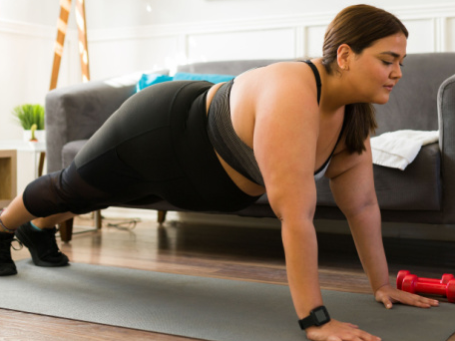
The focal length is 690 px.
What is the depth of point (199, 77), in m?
3.113
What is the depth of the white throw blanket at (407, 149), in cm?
231.2
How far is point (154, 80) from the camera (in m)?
3.246
